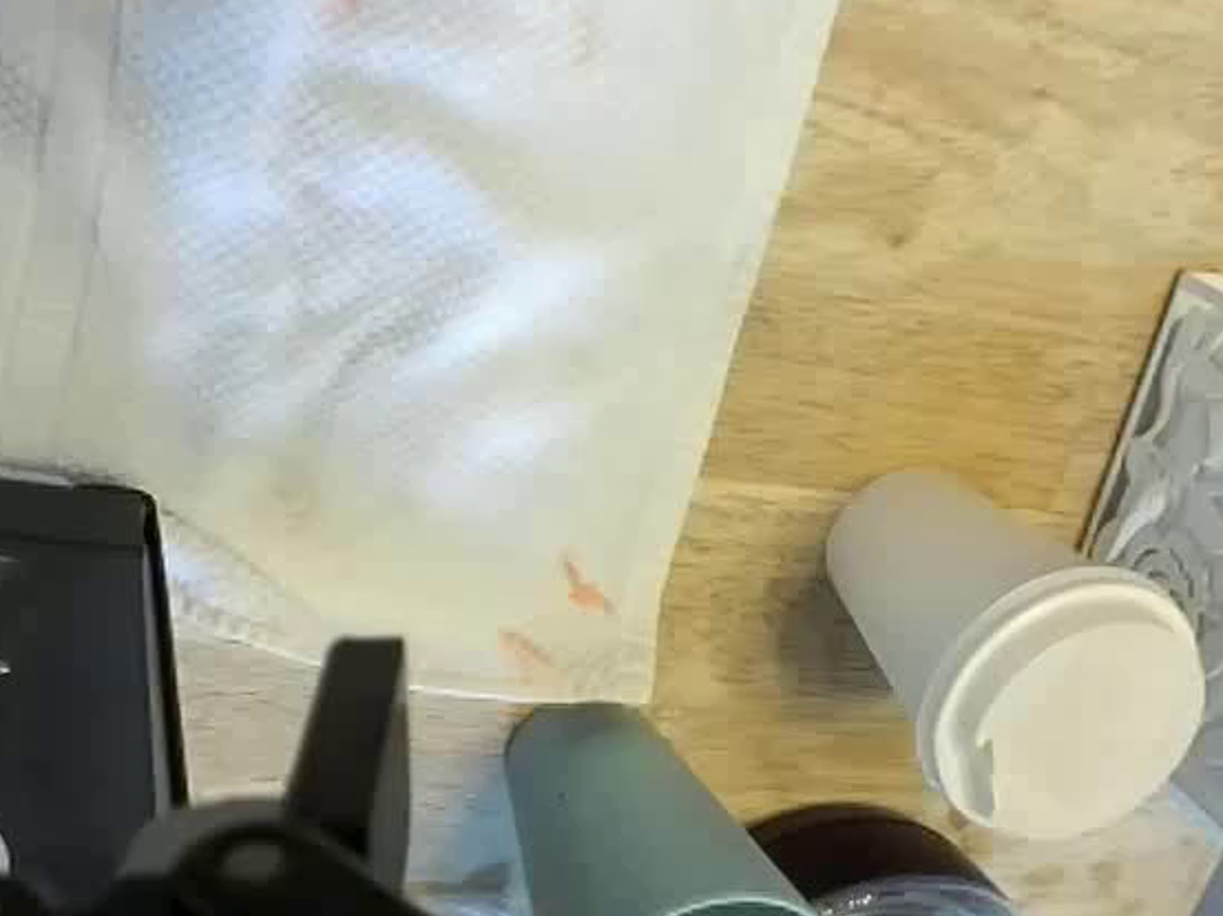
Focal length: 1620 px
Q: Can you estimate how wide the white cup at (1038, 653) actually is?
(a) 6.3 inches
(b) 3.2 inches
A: b
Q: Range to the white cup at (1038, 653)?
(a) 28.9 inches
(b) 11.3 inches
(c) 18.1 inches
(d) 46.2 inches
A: c
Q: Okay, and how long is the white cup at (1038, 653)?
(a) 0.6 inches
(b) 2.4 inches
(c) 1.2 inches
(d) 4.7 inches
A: d
